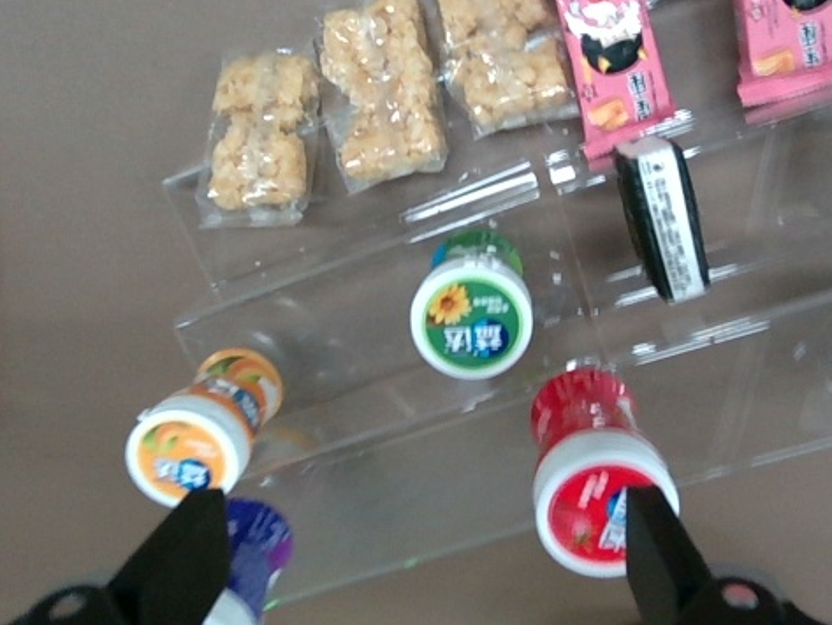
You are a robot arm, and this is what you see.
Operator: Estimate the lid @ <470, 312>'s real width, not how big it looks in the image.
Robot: I'd put it at 5.5 cm.
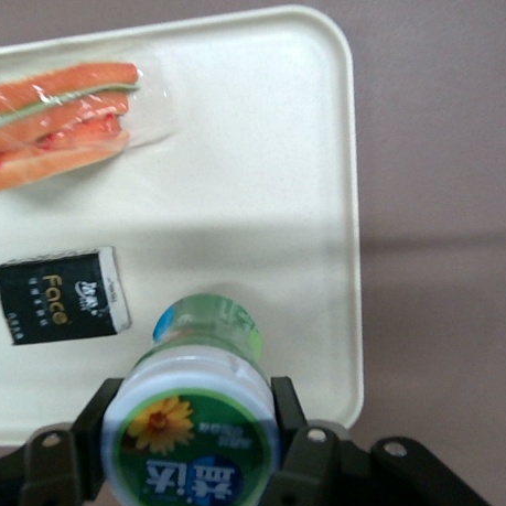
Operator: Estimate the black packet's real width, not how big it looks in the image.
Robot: I'd put it at 7.6 cm.
